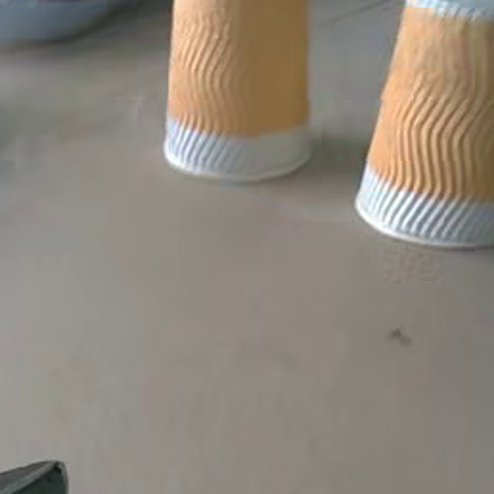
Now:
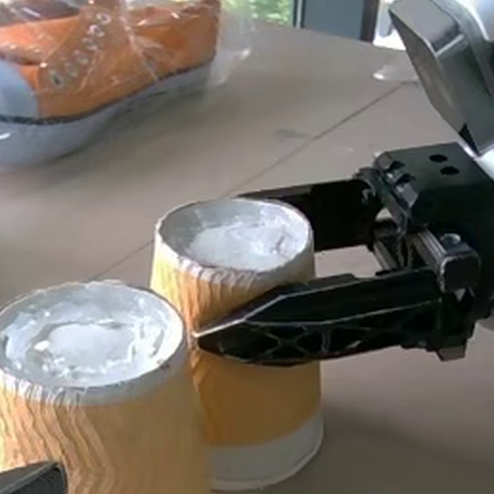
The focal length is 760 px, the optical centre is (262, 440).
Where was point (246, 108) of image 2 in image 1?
hidden
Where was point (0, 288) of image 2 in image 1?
out of view
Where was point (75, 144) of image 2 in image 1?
[77, 25]
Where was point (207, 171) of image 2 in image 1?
hidden
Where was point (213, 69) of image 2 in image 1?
out of view
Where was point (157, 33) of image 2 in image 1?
out of view
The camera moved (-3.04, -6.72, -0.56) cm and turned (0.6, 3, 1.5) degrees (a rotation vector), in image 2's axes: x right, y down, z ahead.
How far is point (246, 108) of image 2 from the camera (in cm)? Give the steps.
In image 1: hidden, so can't triangulate
Depth ≈ 56.2 cm
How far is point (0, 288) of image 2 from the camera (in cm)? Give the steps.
In image 1: out of view, so can't triangulate
Depth ≈ 36.6 cm
